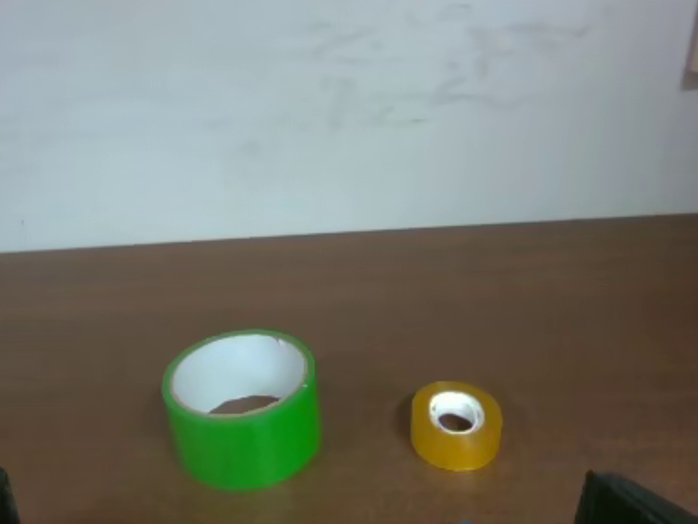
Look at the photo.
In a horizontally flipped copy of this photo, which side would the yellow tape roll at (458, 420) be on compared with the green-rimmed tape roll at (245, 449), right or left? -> left
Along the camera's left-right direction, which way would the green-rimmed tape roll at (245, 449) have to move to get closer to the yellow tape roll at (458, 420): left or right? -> right
